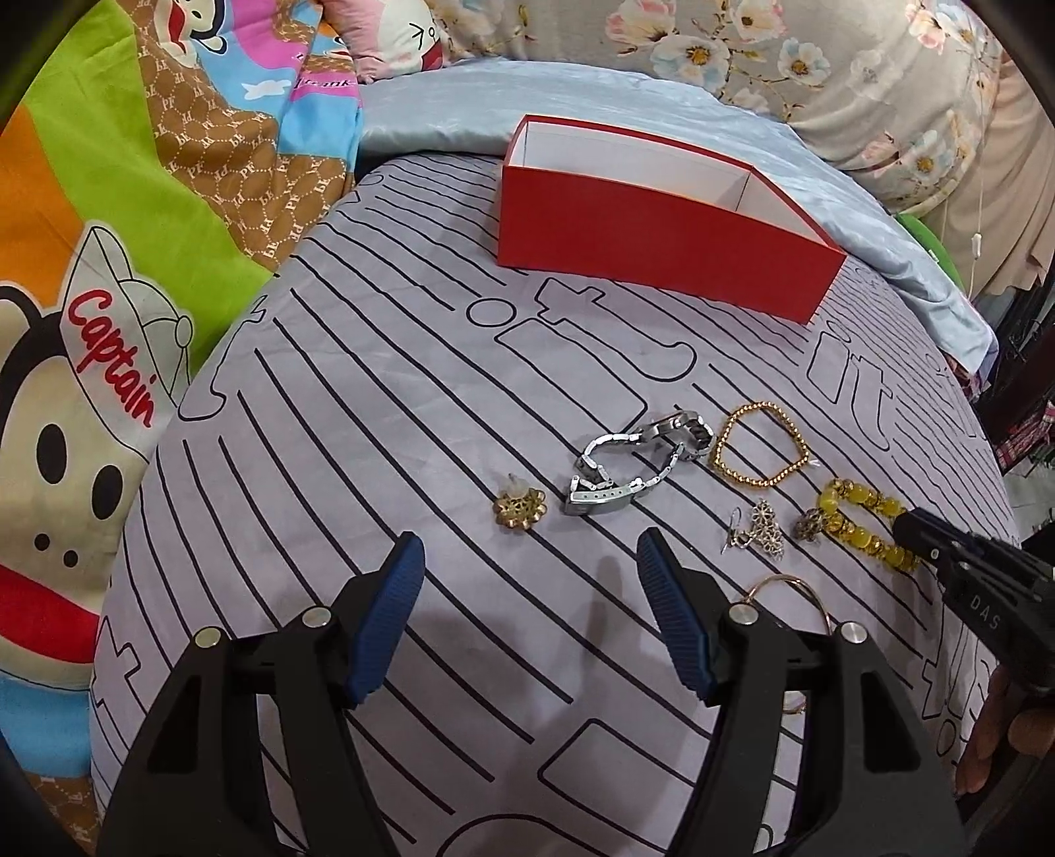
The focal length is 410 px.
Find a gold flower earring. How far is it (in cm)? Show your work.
Position in the image: (517, 507)
Endpoints: (496, 494), (541, 517)
Span in pixels = √((541 − 496)² + (517 − 494)²) = 51 px
Actual span ≈ 1.9 cm
Depth = focal length × actual span / span in pixels = 410 × 1.9 / 51 = 15.3 cm
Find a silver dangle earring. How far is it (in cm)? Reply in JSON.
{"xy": [758, 531], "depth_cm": 14.9}
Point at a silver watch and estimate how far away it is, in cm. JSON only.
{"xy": [633, 465], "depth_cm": 16.3}
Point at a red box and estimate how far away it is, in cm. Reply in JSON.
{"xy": [649, 247], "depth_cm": 21.2}
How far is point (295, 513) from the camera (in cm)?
13.3
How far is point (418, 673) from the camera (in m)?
0.110
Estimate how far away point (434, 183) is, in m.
0.304
